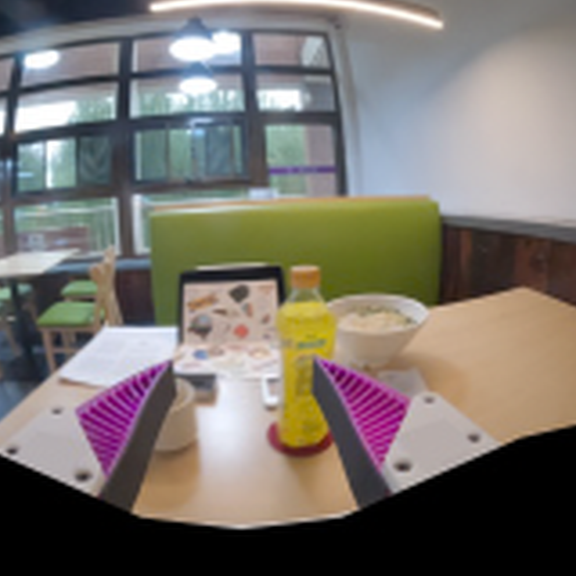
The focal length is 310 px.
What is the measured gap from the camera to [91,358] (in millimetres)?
543

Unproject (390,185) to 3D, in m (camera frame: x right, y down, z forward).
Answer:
(0.691, -0.644, 1.911)

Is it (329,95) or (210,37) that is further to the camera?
(329,95)

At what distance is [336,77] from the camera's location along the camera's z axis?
7.464 feet

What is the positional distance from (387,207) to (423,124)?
0.606m

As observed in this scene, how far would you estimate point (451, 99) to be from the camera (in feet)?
3.711

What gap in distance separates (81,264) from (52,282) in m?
0.328

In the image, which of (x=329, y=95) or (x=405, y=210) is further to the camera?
(x=329, y=95)

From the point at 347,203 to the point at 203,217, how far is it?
1.967 ft

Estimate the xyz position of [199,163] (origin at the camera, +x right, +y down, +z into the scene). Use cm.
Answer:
(-74.3, -105.8, 247.0)

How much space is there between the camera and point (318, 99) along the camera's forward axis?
8.019 feet

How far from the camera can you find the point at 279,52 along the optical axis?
7.383ft

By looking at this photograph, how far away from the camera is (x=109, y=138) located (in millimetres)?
2209

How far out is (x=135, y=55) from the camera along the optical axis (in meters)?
2.005

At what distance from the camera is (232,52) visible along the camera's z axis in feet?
7.144

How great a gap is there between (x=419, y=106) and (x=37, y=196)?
3.170 meters

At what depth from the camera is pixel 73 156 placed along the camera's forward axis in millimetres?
2162

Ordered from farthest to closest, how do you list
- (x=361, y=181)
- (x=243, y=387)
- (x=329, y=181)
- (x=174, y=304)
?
1. (x=329, y=181)
2. (x=361, y=181)
3. (x=174, y=304)
4. (x=243, y=387)

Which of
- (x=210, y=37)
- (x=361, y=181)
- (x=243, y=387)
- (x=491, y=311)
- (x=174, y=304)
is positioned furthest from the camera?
(x=361, y=181)

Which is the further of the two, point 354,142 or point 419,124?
point 354,142

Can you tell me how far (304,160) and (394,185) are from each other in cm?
101.0

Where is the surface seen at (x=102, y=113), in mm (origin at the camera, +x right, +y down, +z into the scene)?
(-1627, -1527, 2121)

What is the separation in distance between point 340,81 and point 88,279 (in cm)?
273.3
